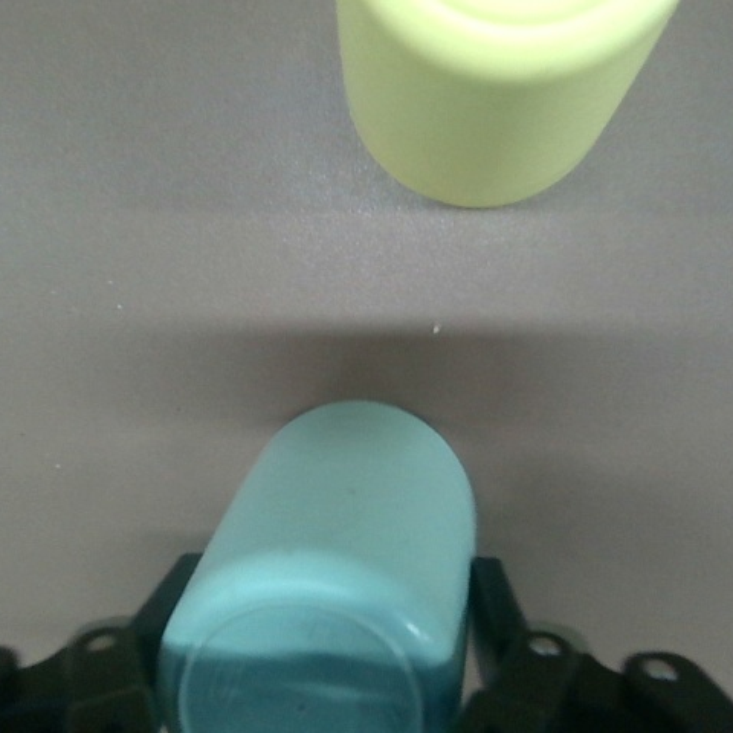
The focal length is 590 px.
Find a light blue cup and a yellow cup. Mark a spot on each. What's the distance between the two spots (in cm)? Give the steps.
Light blue cup: at (316, 622), depth: about 10.6 cm
Yellow cup: at (480, 100), depth: about 9.9 cm
Difference in the image plane: about 9.5 cm
Depth difference = 10.6 - 9.9 = 0.7 cm
Total distance = sqrt(difference in the image plane^2 + depth difference^2) = sqrt(9.5^2 + 0.7^2) = 9.5 cm
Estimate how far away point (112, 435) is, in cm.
18.5
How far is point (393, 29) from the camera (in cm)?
9.1
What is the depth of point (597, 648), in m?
0.184
